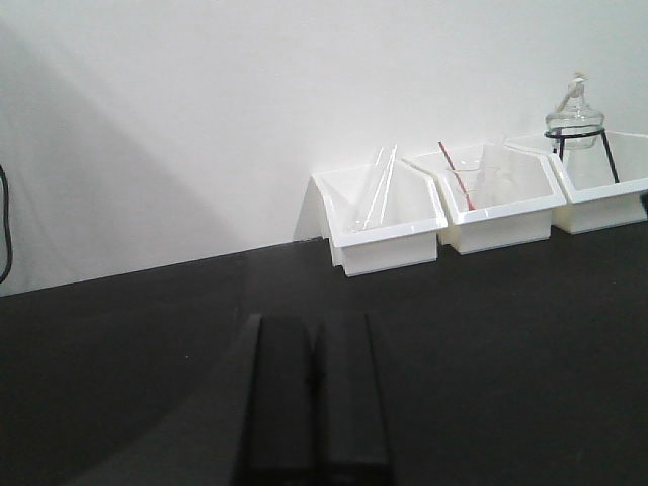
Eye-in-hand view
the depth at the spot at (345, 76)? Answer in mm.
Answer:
Approximately 824 mm.
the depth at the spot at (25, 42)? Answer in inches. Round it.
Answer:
It's roughly 30 in from the lens.
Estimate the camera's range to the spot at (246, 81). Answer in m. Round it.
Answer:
Depth: 0.81 m.
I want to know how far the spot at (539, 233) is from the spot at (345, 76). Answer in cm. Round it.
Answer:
It comes to 38 cm.
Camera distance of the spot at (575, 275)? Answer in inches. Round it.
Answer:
Looks like 23 in.
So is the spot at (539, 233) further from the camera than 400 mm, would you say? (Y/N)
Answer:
Y
